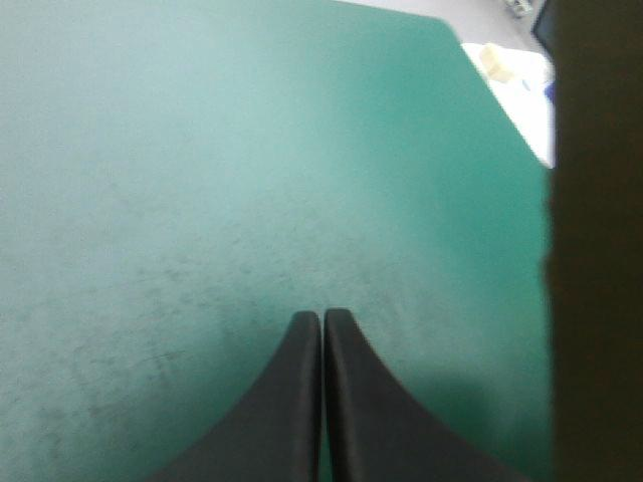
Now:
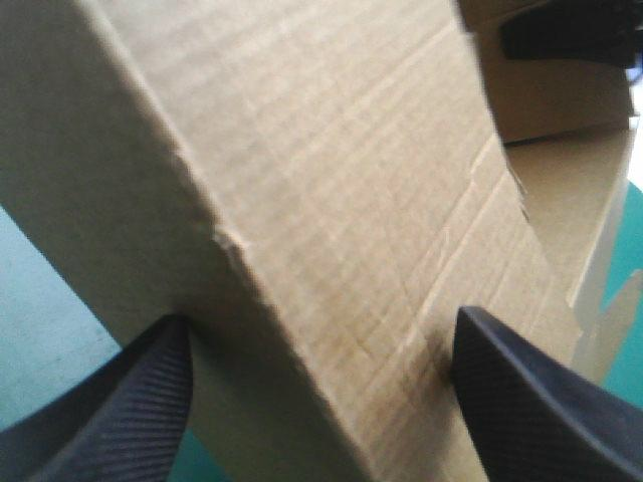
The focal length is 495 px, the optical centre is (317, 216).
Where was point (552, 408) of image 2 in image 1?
on the gripper
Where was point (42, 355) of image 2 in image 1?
[107, 278]
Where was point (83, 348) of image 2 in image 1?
[150, 283]
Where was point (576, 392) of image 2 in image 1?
on the gripper
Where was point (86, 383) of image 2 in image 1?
on the gripper
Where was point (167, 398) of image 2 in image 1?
on the gripper
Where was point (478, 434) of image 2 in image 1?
on the gripper
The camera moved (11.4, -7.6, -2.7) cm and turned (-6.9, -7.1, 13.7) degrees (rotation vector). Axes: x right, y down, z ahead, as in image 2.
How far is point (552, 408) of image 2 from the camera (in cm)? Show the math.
Match in image 1: it moves with the camera, so can't triangulate
Depth by eye ≈ 7.5 cm
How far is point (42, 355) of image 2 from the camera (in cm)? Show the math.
Match in image 1: (107, 278)
Lens distortion: small
Without the rotation = (107, 278) rotated by (6.9, 7.1, -13.7) degrees = (190, 255)
Shift in x = 190 − 42 = 148 px
Pixels from centre = 190 − 317 = -127 px
Depth = (focal length × move right − pixels from centre × move ahead) / shift = (495 × 11.4 − (-127) × (-2.7)) / 148 = (5643 − 342.9) / 148 = 5300.1 / 148 = 35.8 cm
